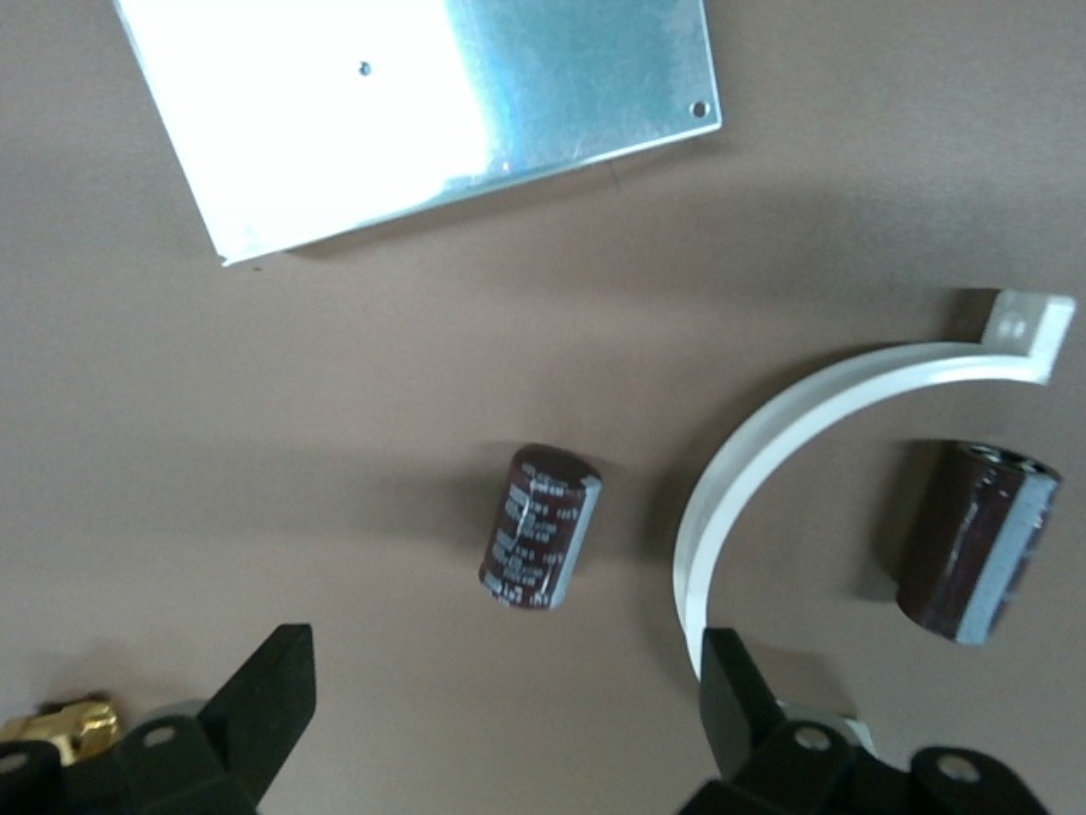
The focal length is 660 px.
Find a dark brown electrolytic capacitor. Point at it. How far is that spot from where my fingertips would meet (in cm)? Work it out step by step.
Where the fingertips would meet: pixel (507, 663), depth ≈ 16.4 cm
Dark brown electrolytic capacitor: pixel (552, 491), depth ≈ 20.0 cm
Ahead = object depth − fingertip depth = 20.0 − 16.4 = 3.6 cm
Right of the fingertips ≈ 1.2 cm
Down from the fingertips ≈ -3.9 cm
Straight-line distance = √(ahead² + right² + down²) = √(3.6² + 1.2² + (-3.9)²) = 5.4 cm
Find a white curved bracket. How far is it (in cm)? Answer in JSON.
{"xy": [1020, 343], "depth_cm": 19.2}
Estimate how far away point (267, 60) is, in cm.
15.2
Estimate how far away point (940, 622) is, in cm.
21.7
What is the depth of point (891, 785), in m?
0.10
